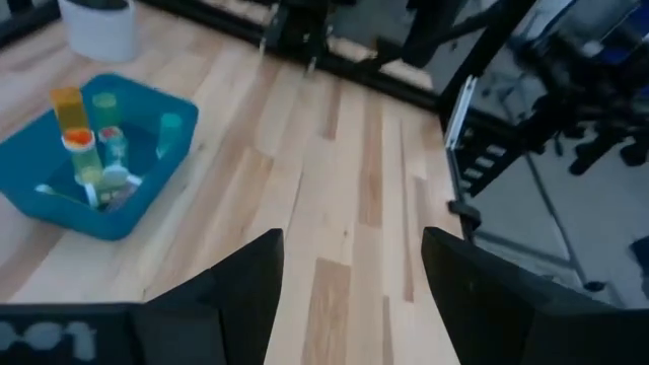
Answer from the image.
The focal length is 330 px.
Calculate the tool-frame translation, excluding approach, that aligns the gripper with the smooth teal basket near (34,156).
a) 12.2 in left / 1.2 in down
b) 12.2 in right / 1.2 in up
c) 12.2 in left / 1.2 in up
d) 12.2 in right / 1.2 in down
a
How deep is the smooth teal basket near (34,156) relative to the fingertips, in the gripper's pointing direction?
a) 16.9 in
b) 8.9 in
b
